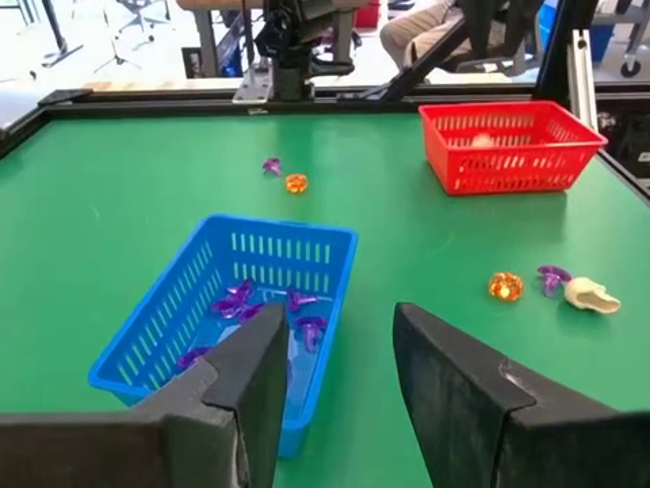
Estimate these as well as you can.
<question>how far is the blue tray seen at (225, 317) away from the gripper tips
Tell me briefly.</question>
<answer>Close to 213 mm.</answer>
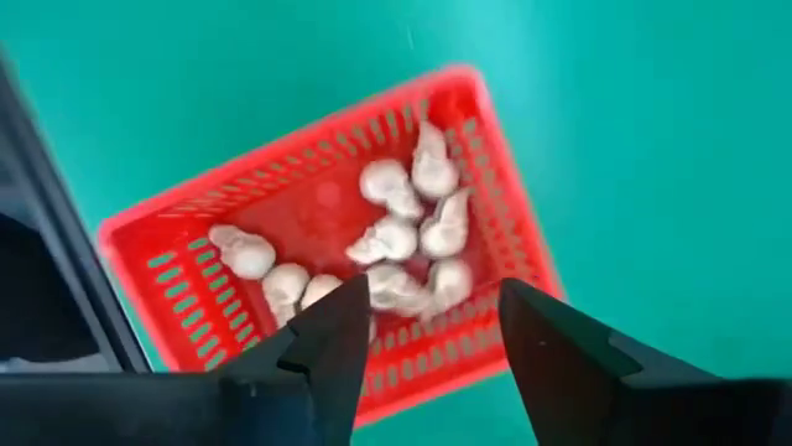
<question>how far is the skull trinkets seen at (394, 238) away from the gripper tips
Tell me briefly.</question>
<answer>Close to 63 mm.</answer>
